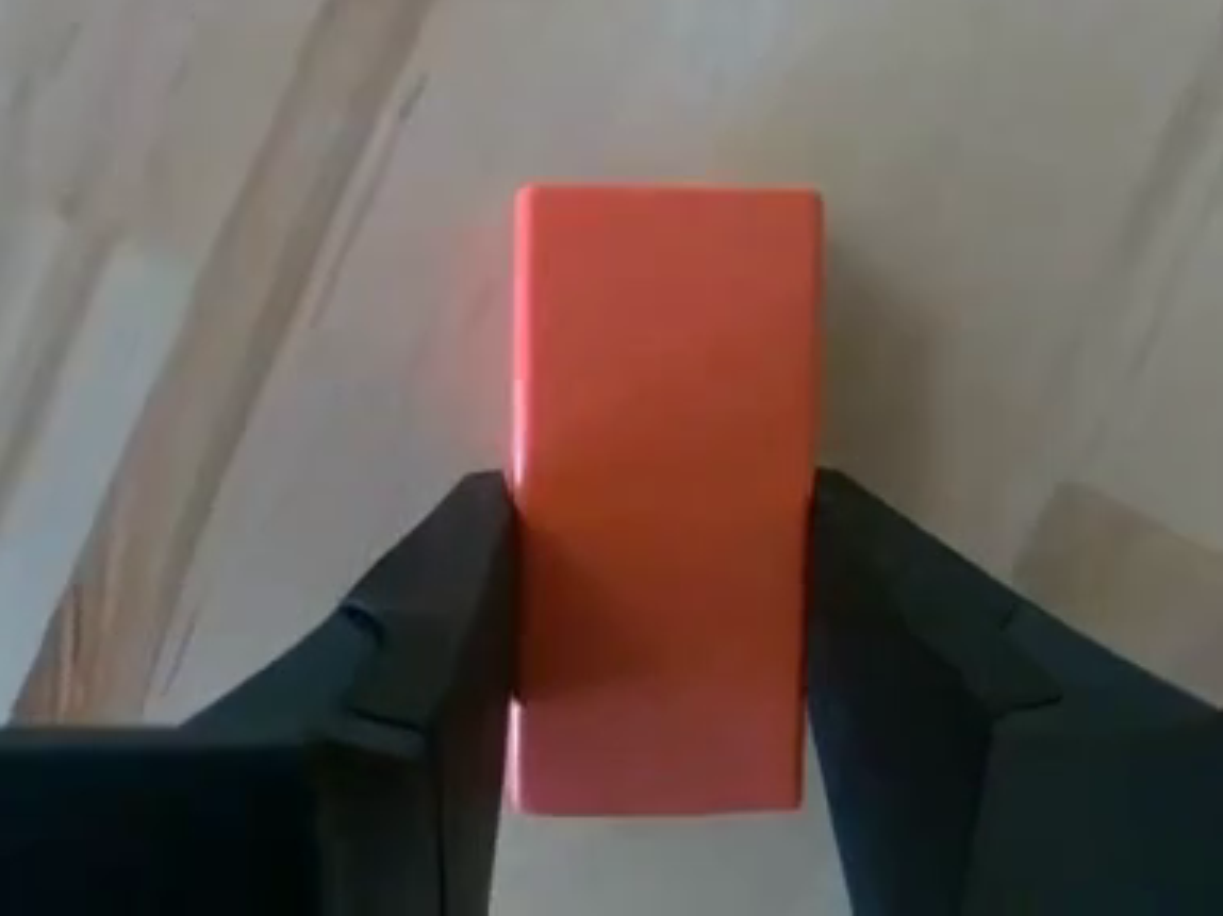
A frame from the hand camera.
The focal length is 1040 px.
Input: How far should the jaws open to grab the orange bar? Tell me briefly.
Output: I'd put it at 26 millimeters.
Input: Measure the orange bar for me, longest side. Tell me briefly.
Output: Around 55 millimeters, longest side.
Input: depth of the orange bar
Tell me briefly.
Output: I'd say 90 millimeters.
